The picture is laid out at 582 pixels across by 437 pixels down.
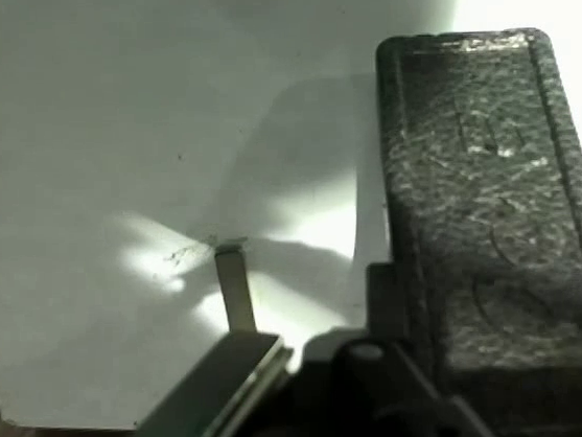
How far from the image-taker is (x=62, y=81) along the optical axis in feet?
0.921

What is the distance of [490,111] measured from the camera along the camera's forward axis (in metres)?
0.177

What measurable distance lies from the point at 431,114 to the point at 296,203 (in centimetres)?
9.7

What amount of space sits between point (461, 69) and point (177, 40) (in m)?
0.120

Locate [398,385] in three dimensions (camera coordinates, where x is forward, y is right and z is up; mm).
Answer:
(109, 16, -24)

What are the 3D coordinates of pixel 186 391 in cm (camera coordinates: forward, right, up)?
(11.2, -1.5, -2.5)

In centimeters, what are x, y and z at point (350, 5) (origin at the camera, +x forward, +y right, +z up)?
(25.8, 2.0, 7.1)

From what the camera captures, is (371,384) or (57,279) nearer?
(371,384)

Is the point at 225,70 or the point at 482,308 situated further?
the point at 225,70

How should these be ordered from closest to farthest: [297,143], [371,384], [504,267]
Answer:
[371,384] < [504,267] < [297,143]

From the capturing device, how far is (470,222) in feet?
0.524

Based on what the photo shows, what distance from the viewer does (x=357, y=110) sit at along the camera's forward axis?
10.26 inches

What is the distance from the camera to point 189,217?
10.88 inches

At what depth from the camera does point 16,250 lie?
0.953ft

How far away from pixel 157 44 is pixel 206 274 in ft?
0.267

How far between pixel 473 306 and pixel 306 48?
0.139m

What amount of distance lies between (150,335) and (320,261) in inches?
2.64

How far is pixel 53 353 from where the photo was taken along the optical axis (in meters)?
0.291

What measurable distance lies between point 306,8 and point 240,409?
182 millimetres

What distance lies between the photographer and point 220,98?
27.0cm

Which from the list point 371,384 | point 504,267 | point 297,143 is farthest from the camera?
point 297,143

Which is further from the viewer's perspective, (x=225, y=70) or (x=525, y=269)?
(x=225, y=70)

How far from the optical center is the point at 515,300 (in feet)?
0.488
